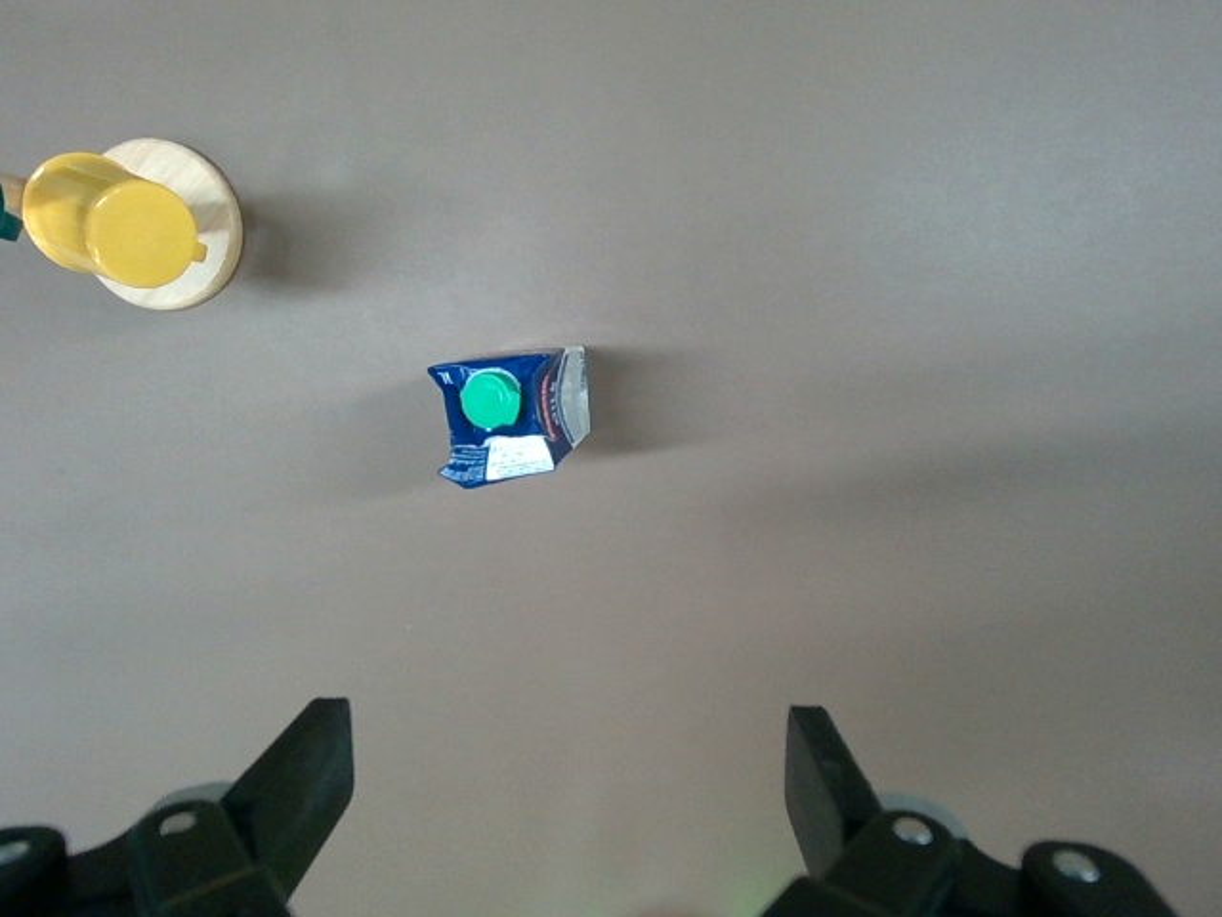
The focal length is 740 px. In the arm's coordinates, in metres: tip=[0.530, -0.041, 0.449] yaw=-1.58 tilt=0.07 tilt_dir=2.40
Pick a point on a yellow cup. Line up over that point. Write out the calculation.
Yellow cup: at (109, 216)
Going straight down, the gripper lands at: (629, 466)
Offset right in the image: about -0.299 m
Offset up in the image: about 0.178 m
Image right, in the arm's axes = (cos(yaw), sin(yaw)) = (cos(-1.58), sin(-1.58)) = (-0.009, -1.000)
Image up, in the arm's axes = (-sin(yaw), cos(yaw)) = (1.000, -0.009)
Move = offset right * image right + offset up * image up = -0.299 * (-0.009, -1.000) + 0.178 * (1.000, -0.009) = (0.181, 0.297) m
Target = tip + move = (0.530, -0.041) + (0.181, 0.297) = (0.711, 0.256) m
Distance to move = sqrt(0.181^2 + 0.297^2) = 0.348 m
Lined up before moving (within 0.02 m)? 0.348 >= 0.02, so no
